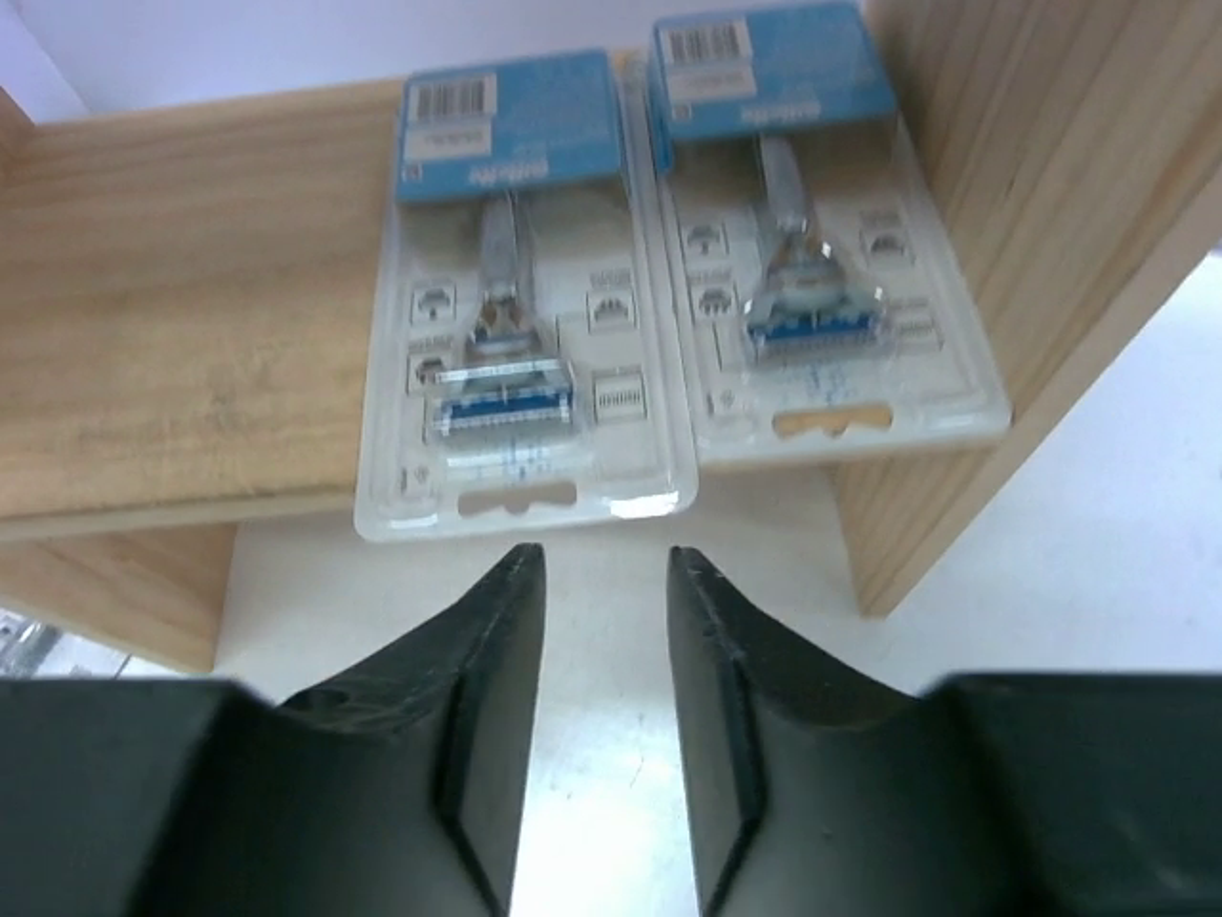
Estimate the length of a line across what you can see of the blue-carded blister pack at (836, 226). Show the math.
True size ≈ 9.5 cm
Endpoints: (668, 252), (934, 212)
Apparent size = √((934 - 668)² + (252 - 212)²) = 269 px
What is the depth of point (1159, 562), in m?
0.418
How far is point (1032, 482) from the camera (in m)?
0.448
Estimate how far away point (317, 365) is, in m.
0.256
